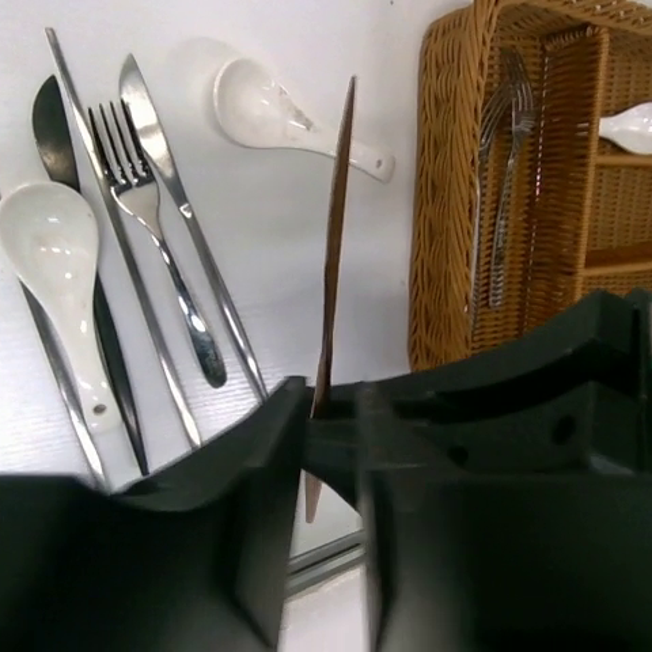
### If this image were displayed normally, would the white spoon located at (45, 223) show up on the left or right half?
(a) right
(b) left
b

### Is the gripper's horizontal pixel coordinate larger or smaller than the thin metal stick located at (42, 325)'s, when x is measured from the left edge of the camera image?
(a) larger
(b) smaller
a

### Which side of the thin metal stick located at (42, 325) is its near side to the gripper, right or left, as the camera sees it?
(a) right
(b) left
a

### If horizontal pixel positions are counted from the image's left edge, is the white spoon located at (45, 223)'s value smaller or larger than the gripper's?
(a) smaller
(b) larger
a

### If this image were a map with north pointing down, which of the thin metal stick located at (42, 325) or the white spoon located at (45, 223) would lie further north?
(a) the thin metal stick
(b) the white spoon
a

